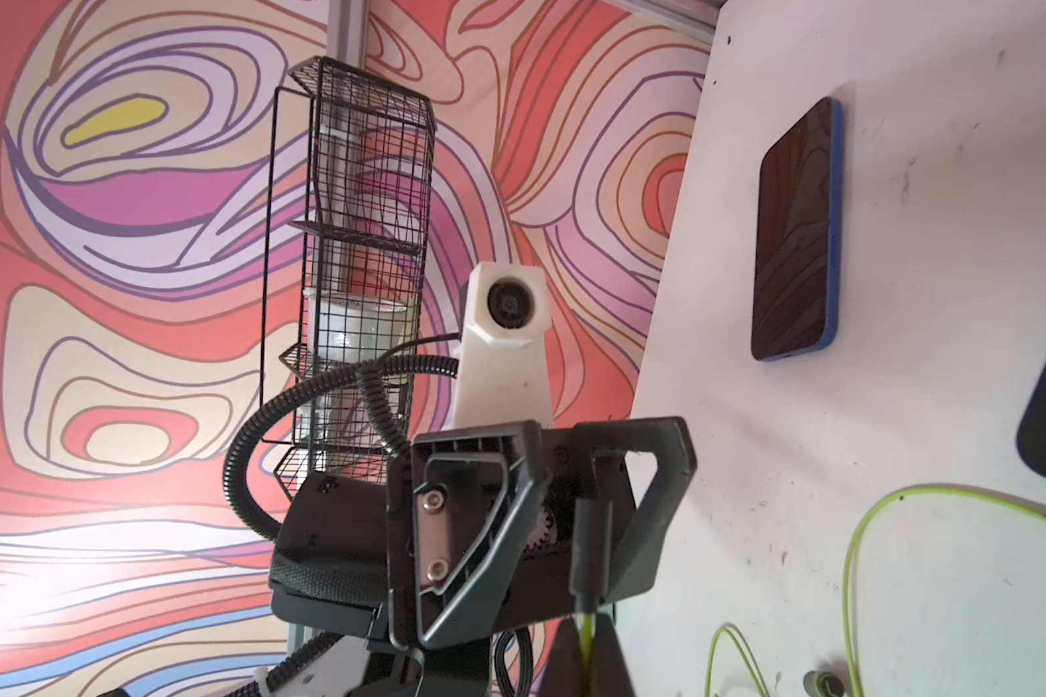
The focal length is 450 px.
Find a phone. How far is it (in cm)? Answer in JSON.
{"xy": [799, 183], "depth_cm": 29.4}
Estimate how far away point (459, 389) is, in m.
0.199
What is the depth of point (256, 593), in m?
0.579
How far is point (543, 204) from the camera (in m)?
0.543
